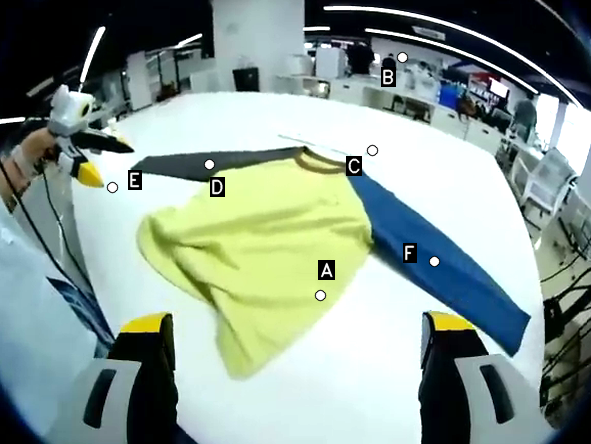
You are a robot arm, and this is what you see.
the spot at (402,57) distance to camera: 4420 mm
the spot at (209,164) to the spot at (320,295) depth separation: 233 mm
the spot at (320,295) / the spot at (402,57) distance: 7175 mm
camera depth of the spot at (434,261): 256 mm
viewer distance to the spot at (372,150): 522 mm
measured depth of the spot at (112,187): 418 mm
